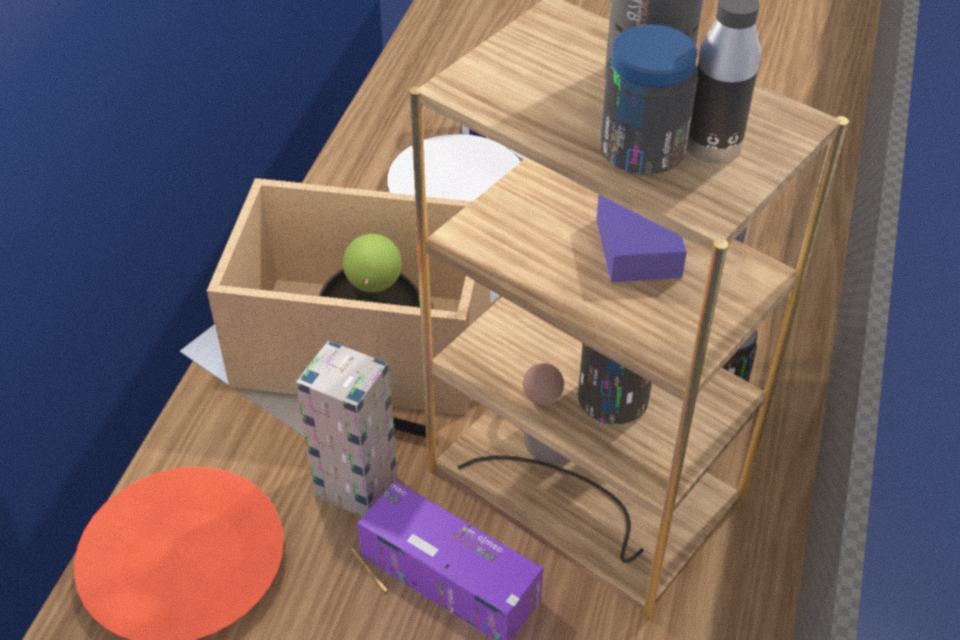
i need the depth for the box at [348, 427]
128 cm
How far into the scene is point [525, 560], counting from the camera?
128 cm
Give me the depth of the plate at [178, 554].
136 cm
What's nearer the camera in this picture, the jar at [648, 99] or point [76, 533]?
the jar at [648, 99]
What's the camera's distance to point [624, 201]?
96 cm
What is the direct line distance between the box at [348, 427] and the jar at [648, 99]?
53 cm
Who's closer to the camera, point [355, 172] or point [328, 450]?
point [328, 450]
